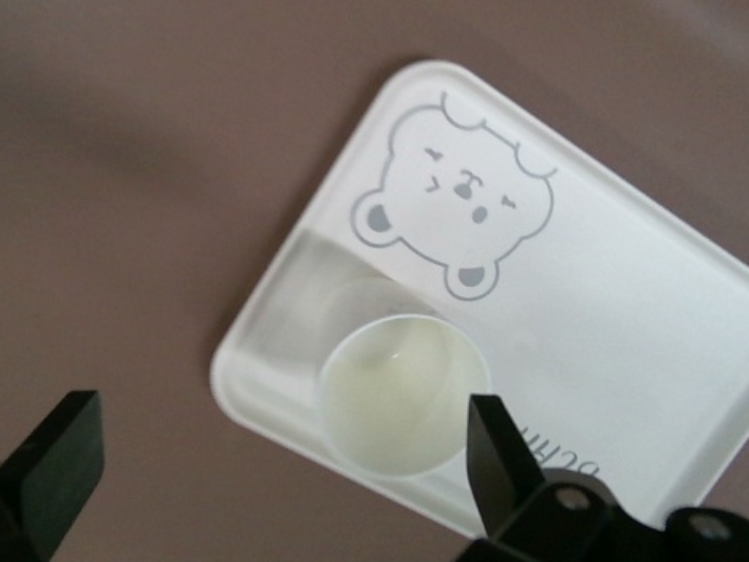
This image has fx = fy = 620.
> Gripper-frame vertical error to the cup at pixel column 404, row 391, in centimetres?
down by 6.1 centimetres
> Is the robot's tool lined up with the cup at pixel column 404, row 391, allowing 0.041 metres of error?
no
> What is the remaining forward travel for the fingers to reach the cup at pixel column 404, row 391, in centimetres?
about 16.8 centimetres
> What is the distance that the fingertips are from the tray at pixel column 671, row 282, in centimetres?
about 29.6 centimetres
